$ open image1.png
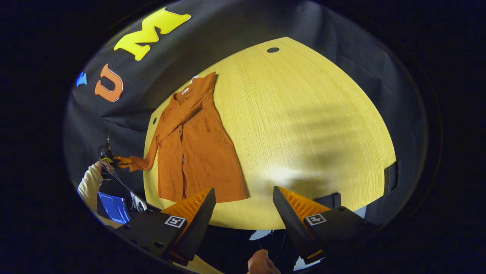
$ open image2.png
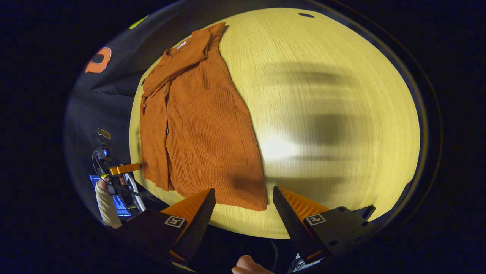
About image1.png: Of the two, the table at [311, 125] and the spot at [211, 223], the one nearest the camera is the table at [311, 125].
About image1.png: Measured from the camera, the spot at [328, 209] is 0.072 m away.
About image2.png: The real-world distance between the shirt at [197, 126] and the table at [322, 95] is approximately 0.205 m.
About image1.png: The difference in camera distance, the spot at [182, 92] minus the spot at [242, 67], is 0.152 m.
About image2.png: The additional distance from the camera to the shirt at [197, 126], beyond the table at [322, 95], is 0.080 m.
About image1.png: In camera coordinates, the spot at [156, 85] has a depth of 0.511 m.
